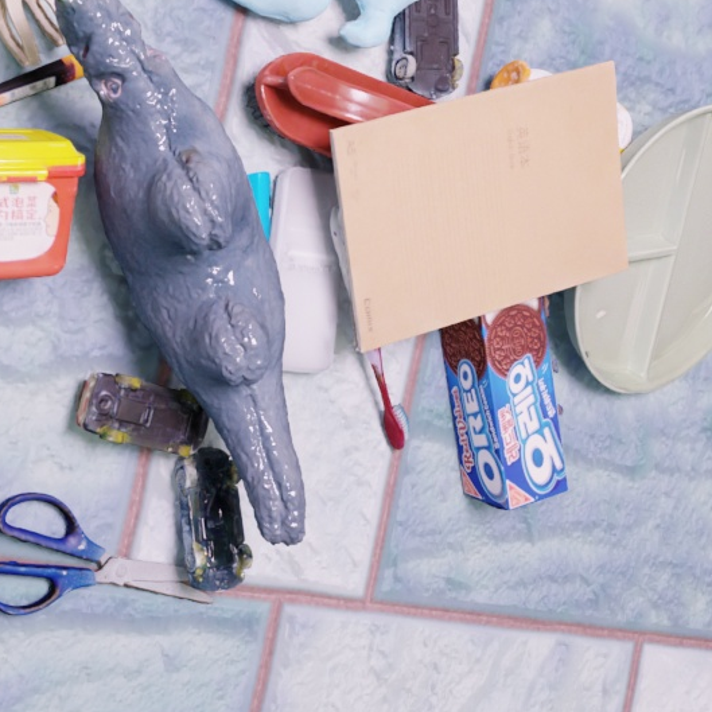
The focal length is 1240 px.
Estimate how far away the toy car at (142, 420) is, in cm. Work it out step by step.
Edge pixels: (78, 398), (207, 430)
Real size parallel to the image plane ≈ 8.3 cm
Size in pixels = √((207 - 78)² + (430 - 398)²) = 133 px
Distance = focal length × real size / size in pixels = 1240 × 8.3 / 133 = 77.4 cm
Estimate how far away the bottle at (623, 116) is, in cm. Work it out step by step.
Edge pixels: (499, 69), (632, 132)
Real size parallel to the image plane ≈ 10.6 cm
Size in pixels = √((632 - 499)² + (132 - 69)²) = 147 px
Distance = focal length × real size / size in pixels = 1240 × 10.6 / 147 = 89.4 cm
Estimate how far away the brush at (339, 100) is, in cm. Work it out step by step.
Edge pixels: (254, 83), (432, 102)
Real size parallel to the image plane ≈ 11.7 cm
Size in pixels = √((432 - 254)² + (102 - 83)²) = 179 px
Distance = focal length × real size / size in pixels = 1240 × 11.7 / 179 = 81.1 cm
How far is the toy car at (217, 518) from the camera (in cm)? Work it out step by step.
Edge pixels: (198, 447), (224, 591)
Real size parallel to the image plane ≈ 9.3 cm
Size in pixels = √((224 - 198)² + (591 - 447)²) = 146 px
Distance = focal length × real size / size in pixels = 1240 × 9.3 / 146 = 79.0 cm
